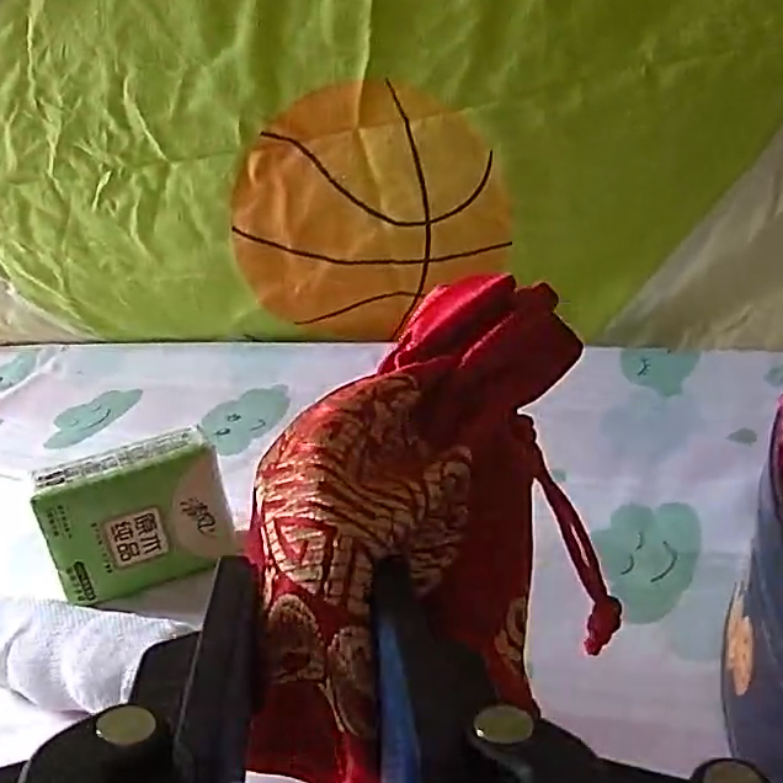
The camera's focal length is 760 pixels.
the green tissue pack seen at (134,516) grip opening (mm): 66
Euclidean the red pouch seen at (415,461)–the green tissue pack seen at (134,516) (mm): 156
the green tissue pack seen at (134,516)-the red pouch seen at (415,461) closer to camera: red pouch
